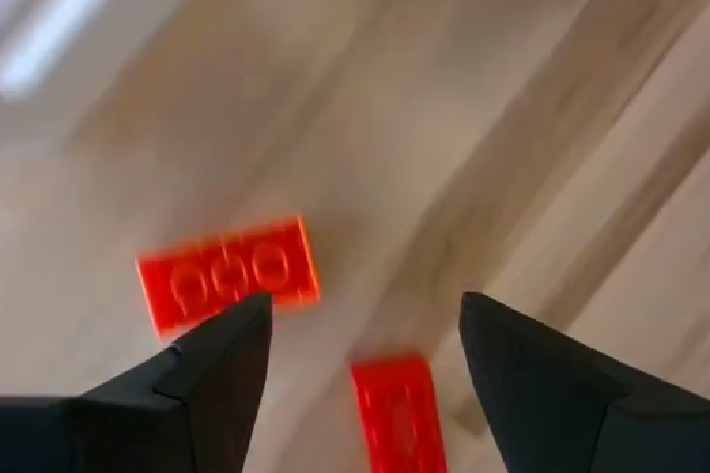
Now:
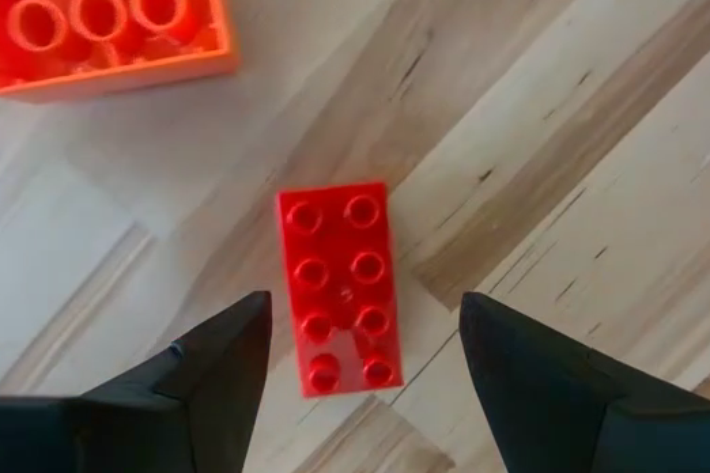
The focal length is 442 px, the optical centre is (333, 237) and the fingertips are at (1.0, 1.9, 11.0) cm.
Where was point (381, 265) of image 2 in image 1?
[431, 425]
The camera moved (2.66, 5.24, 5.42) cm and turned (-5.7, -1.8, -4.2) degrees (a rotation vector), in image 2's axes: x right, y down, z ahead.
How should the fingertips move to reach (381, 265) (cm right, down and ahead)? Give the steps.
In image 1: (431, 425)
Lens distortion: small
With the camera's turn undone = (431, 425) rotated by (5.7, 1.8, 4.2) degrees = (430, 383)
Disparity in y = 383 - 265 = 118 px
Pixels from centre = 383 - 237 = 146 px
Depth = (focal length * move down - pixels from centre * move ahead) / disparity = (442 * 5.24 - 146 * 5.42) / 118 = (2316.08 - 791.32) / 118 = 1524.76 / 118 = 12.9 cm
Right of the camera = (x - centre x) * depth / focal length = (381 - 333) * 12.9 / 442 = 1.4 cm
Down from the camera = (y - centre y) * depth / focal length = (265 - 237) * 12.9 / 442 = 0.8 cm
Offset = (right, down, depth) - fingertips = (1.4, 0.8, 12.9) - (1.0, 1.9, 11.0) = (0.4, -1.1, 1.9) cm
Would the fingertips close on that exact spot? no
